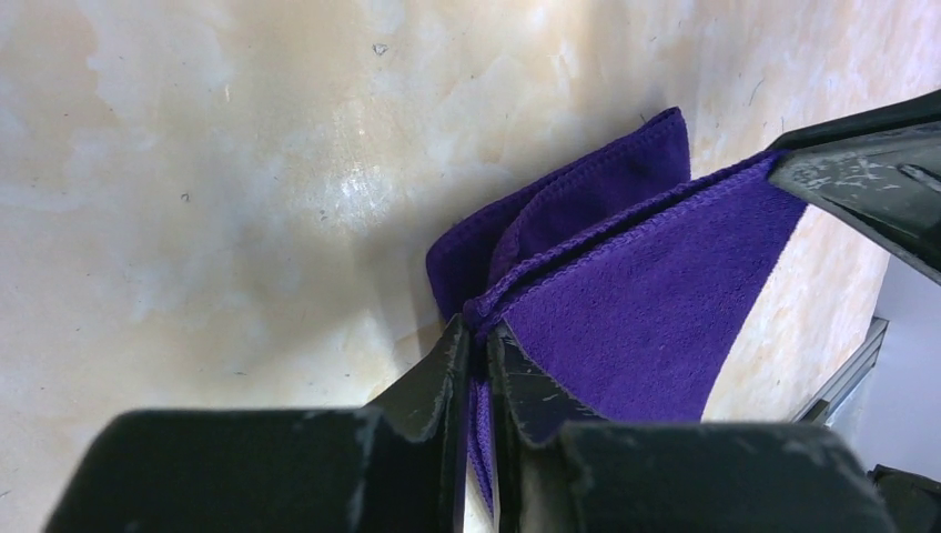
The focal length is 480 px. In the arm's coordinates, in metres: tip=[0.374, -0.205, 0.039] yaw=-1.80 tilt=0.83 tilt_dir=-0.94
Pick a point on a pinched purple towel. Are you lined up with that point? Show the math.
Pinched purple towel: at (618, 260)
Where the gripper would land if lowered straight down: (478, 328)
Gap right in the image ≈ 0.054 m
Gap up in the image ≈ 0.016 m
Image right, in the arm's axes = (cos(yaw), sin(yaw)) = (cos(-1.80), sin(-1.80)) = (-0.227, -0.974)
Image up, in the arm's axes = (-sin(yaw), cos(yaw)) = (0.974, -0.227)
Move = gap right * image right + gap up * image up = 0.054 * (-0.227, -0.974) + 0.016 * (0.974, -0.227) = (0.003, -0.056) m
New position = tip + move = (0.374, -0.205) + (0.003, -0.056) = (0.377, -0.261) m
Distance to move = sqrt(0.003^2 + (-0.056)^2) = 0.056 m
Lined up (within 0.02 m)? 0.056 >= 0.02, so no
